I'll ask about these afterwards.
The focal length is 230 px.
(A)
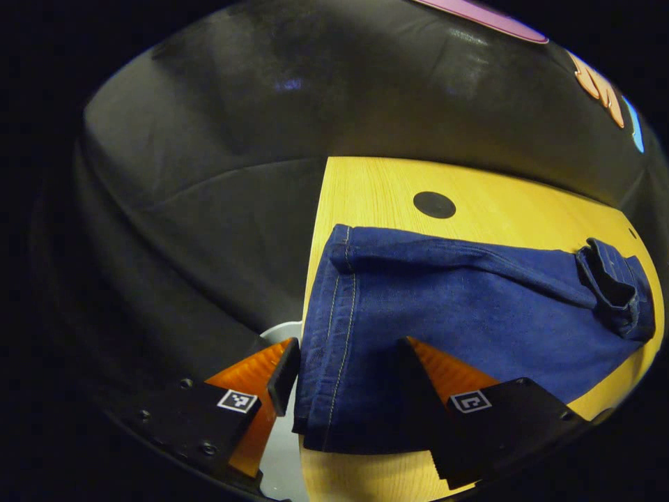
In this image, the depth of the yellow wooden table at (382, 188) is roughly 271 mm.
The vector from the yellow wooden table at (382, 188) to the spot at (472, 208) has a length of 122 mm.
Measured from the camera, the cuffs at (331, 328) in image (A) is 142 mm away.
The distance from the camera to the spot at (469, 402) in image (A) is 54 mm.
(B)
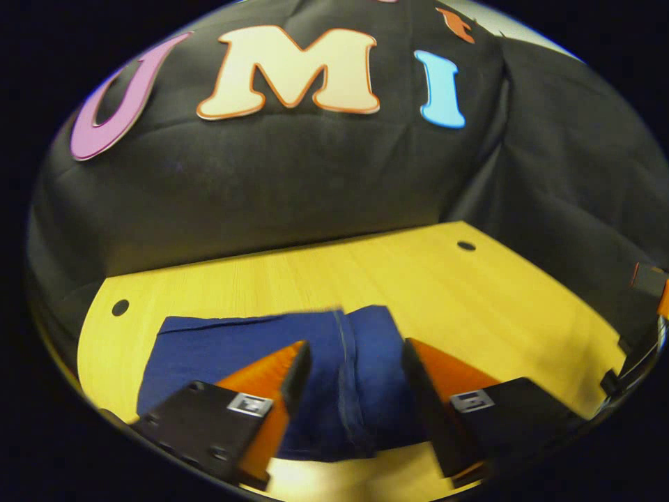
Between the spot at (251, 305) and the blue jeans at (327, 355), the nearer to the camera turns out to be the blue jeans at (327, 355).
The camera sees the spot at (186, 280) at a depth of 399 mm.
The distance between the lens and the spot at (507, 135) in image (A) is 229 mm.
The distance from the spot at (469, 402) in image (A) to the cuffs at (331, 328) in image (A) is 102 mm.
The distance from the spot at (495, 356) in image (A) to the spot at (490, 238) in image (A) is 158 mm.
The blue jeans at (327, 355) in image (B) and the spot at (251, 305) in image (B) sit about 172 mm from each other.
